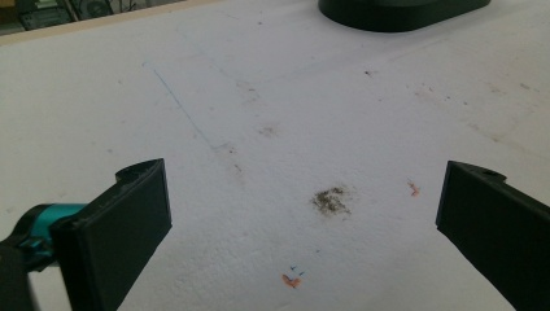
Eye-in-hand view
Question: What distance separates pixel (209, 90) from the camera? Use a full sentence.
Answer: Measured from the camera, pixel (209, 90) is 24.8 centimeters away.

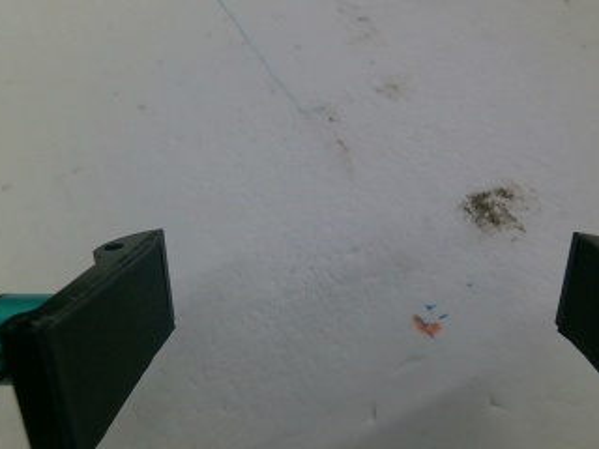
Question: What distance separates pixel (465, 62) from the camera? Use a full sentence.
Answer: Measured from the camera, pixel (465, 62) is 19.2 centimeters away.

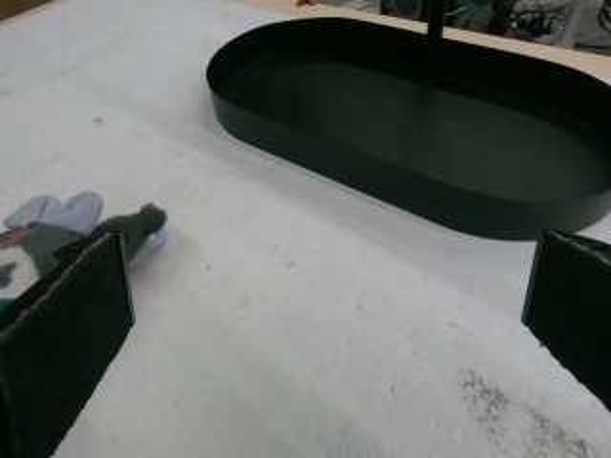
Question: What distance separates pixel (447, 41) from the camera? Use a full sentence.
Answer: Measured from the camera, pixel (447, 41) is 32.1 centimeters away.

